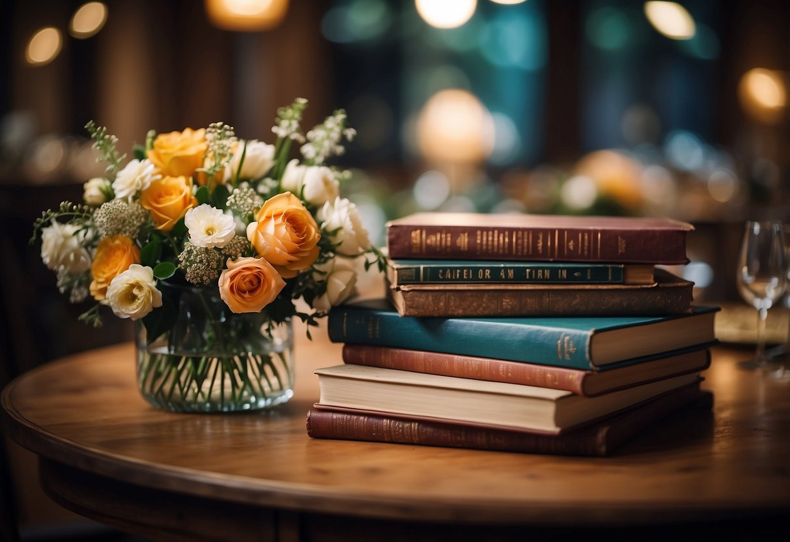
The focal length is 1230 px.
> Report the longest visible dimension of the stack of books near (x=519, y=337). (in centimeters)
Approx. 29.3 centimeters
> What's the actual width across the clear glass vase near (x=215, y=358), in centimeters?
Approx. 12.0 centimeters
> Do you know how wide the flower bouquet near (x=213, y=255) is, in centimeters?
Approx. 22.4 centimeters
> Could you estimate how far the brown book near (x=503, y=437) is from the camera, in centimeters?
Approx. 84.3 centimeters
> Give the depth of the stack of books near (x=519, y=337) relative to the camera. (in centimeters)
Approx. 85.9 centimeters
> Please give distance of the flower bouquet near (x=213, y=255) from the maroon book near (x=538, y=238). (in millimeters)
Approx. 237 millimeters
